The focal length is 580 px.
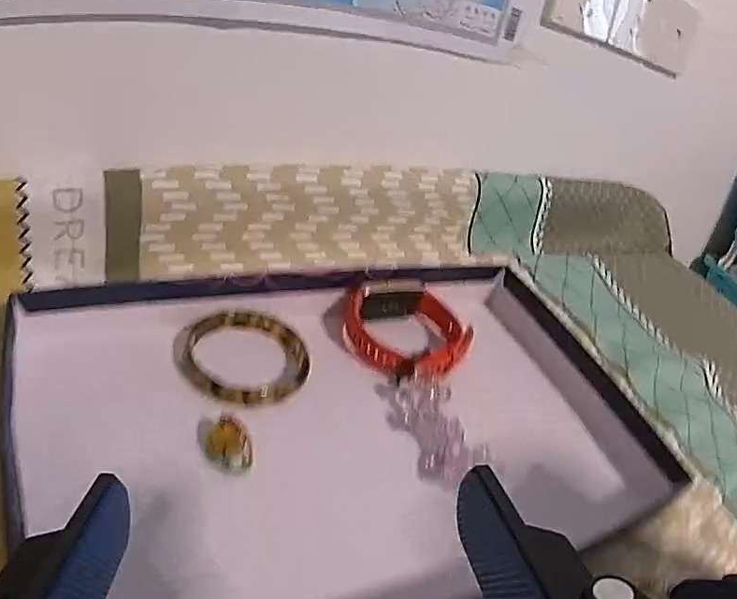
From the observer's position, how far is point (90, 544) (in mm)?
83

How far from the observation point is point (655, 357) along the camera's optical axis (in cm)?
38.7

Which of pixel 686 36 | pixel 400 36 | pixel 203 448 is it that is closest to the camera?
pixel 203 448

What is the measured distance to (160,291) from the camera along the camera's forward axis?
10.44 inches

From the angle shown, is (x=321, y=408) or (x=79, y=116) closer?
(x=321, y=408)

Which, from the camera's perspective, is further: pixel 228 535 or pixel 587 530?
pixel 587 530

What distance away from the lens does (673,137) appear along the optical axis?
0.621 meters

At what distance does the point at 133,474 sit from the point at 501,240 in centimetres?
38.7

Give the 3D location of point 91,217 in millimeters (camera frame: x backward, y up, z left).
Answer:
(-306, 50, 161)

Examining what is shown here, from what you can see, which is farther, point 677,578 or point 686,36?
point 686,36

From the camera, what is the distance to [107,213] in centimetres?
31.0

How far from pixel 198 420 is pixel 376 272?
0.438ft

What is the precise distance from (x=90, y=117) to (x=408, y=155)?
9.36 inches

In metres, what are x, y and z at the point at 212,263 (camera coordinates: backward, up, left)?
(-0.365, 0.024, 0.101)

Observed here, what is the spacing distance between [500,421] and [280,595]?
0.505 ft

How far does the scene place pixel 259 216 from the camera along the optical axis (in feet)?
1.207

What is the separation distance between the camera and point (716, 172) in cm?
74.1

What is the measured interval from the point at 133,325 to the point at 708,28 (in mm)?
678

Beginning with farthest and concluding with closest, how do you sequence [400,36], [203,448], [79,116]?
[400,36] → [79,116] → [203,448]

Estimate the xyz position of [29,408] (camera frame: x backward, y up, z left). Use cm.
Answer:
(-21.1, -4.6, 14.4)

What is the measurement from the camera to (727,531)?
270 millimetres

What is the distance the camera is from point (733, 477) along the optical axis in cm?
30.9

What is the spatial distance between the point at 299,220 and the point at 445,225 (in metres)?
0.133
